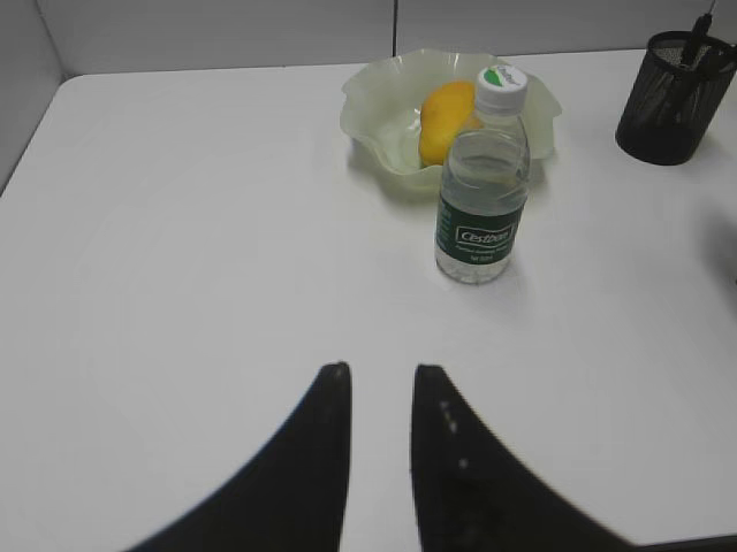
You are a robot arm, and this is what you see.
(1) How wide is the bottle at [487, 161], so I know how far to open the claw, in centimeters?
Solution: 5.7 cm
